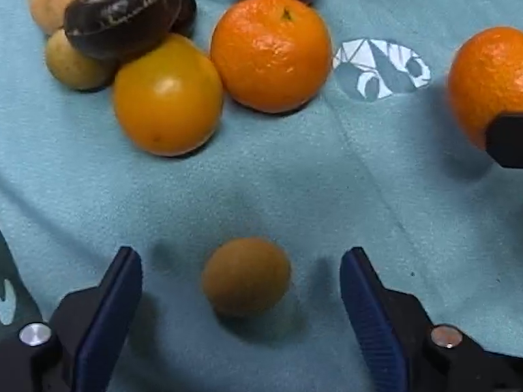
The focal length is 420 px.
Edge to edge, the small brown fruit spans 27 mm.
In this image, the depth of the worktop is roughly 151 mm.
Relative to the camera, the small brown fruit sits at a depth of 118 mm.
